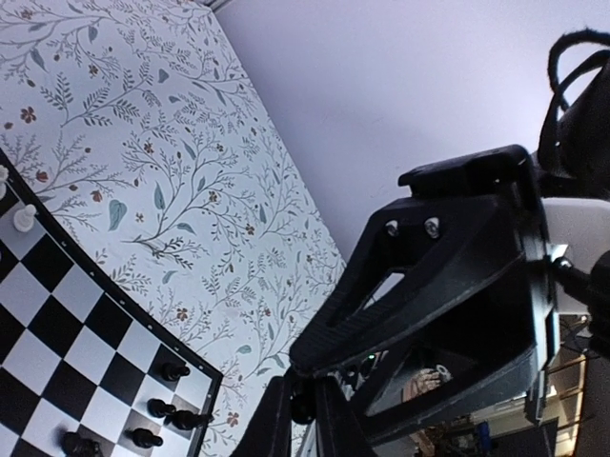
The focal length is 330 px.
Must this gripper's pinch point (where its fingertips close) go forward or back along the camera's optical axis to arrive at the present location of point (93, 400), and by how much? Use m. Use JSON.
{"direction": "forward", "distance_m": 0.076}

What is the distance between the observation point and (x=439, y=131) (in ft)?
2.005

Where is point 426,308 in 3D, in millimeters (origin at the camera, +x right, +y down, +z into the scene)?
(35, 24, 84)

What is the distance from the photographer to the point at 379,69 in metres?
0.601

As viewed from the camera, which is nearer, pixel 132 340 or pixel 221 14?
pixel 132 340

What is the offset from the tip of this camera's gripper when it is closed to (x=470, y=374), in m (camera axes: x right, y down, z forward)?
(0.060, 0.003, 0.005)

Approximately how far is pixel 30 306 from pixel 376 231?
215 millimetres

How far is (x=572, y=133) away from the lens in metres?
0.116

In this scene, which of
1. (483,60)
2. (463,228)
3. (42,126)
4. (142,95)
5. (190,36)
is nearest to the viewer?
(463,228)

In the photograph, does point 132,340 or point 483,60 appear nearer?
point 132,340

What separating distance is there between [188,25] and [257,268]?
442mm

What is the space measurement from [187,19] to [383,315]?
61.2 centimetres

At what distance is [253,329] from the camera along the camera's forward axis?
1.235ft

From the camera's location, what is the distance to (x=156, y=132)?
346mm

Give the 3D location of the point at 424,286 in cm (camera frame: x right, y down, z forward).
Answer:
(3.4, 1.7, 8.4)

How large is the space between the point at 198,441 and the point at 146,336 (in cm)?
10.3

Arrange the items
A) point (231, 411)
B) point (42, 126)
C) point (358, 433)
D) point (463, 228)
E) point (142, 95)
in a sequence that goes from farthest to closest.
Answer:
1. point (142, 95)
2. point (231, 411)
3. point (42, 126)
4. point (463, 228)
5. point (358, 433)

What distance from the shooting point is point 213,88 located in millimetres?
494

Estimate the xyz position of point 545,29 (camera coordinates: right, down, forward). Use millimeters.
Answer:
(497, -397, 452)

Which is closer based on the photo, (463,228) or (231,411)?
(463,228)

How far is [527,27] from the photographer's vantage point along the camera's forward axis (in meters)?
0.466

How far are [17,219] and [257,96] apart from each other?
55.4 centimetres

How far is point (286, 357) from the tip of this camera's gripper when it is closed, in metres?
0.343

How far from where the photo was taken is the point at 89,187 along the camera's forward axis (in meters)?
0.246

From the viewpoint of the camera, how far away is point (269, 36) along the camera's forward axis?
0.637 metres

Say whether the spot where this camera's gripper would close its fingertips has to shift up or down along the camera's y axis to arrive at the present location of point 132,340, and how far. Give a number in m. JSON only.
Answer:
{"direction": "down", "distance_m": 0.039}

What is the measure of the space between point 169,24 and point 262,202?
34.0 centimetres
